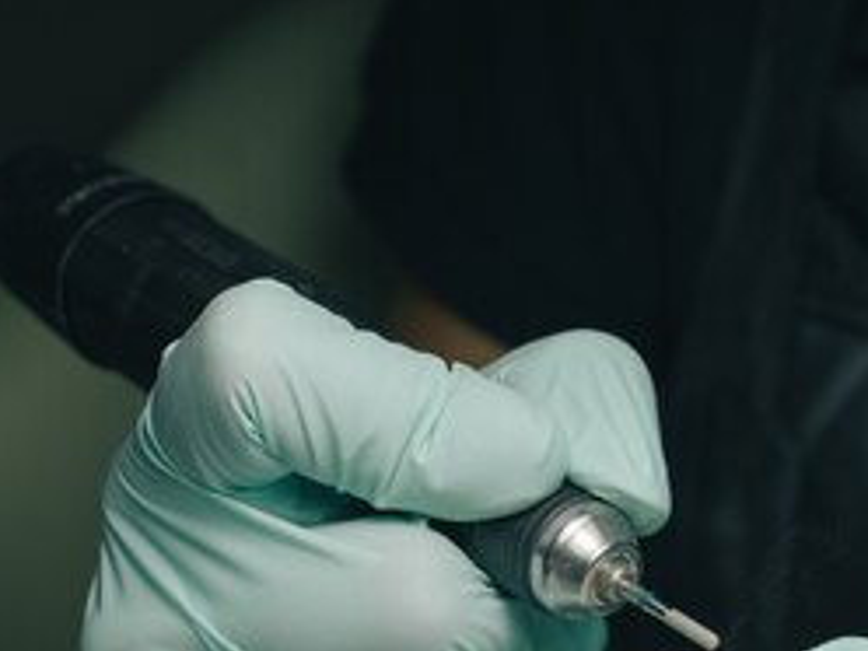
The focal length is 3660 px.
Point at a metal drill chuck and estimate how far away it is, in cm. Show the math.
Position in the image: (572, 561)
Opposite edges: (449, 526), (719, 638)
Size in the image = sqrt((719 - 449)^2 + (638 - 526)^2) = 292 px
Actual size ≈ 4.3 cm
Distance from the camera = focal length * actual size / size in the image = 3660 * 4.3 / 292 = 53.9 cm
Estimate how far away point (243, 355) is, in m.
0.541
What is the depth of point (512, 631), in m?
0.562
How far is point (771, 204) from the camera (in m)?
0.776
